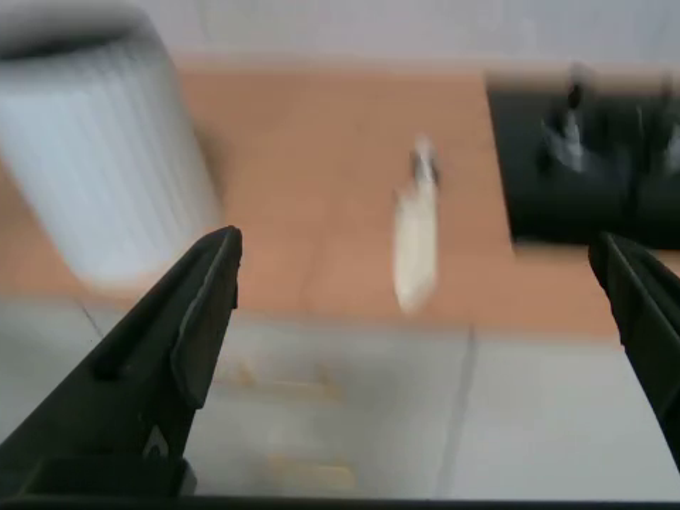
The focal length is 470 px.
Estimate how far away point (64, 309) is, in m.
0.453
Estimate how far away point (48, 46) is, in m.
0.379
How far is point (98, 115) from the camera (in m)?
0.339
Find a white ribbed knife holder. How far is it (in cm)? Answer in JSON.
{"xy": [61, 68], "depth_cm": 31.7}
